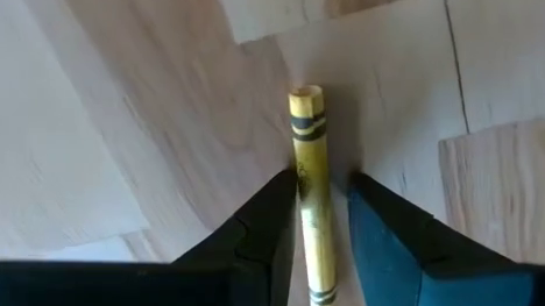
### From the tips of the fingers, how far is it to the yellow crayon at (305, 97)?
Around 34 mm, I'd say.

